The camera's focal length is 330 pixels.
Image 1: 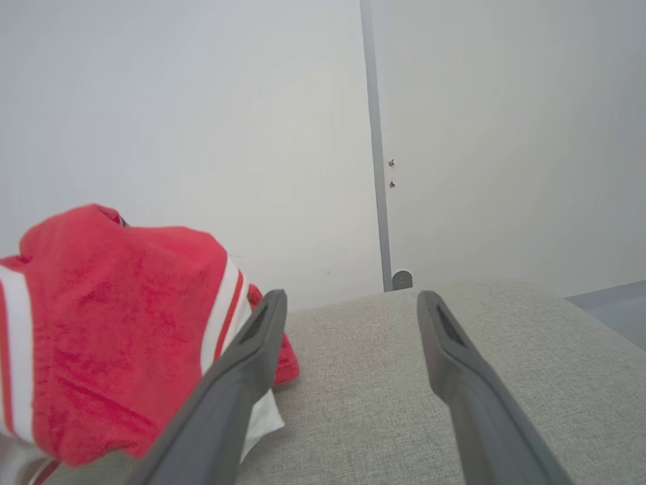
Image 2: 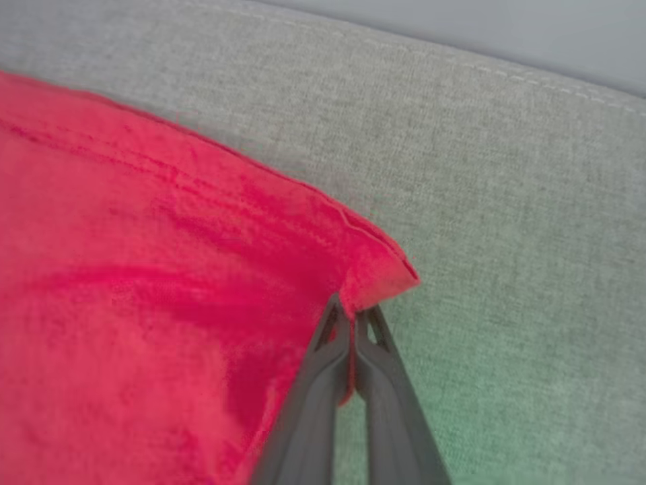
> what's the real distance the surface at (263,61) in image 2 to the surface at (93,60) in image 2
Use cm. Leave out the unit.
7.7
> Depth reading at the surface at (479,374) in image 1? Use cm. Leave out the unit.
7.1
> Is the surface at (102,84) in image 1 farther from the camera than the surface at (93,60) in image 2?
yes
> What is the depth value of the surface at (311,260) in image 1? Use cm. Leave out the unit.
57.9
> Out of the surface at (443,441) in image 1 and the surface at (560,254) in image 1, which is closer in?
surface at (443,441) in image 1
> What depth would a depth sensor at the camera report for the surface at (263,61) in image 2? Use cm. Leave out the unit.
14.7
